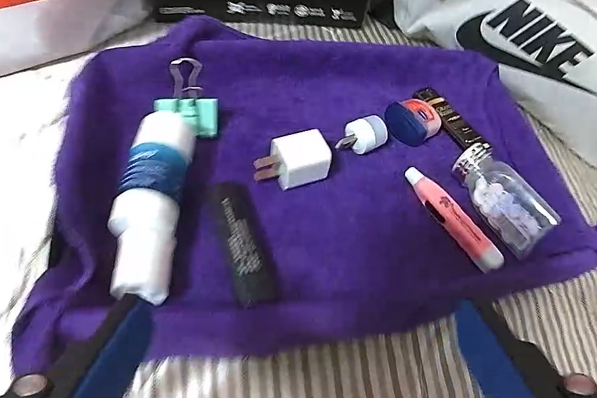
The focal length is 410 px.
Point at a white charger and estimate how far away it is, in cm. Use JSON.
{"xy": [301, 158], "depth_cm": 24.7}
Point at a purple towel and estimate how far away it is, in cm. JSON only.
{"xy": [364, 264], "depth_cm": 23.8}
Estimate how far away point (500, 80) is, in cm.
32.3
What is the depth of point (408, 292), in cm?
19.4
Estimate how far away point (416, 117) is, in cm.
29.1
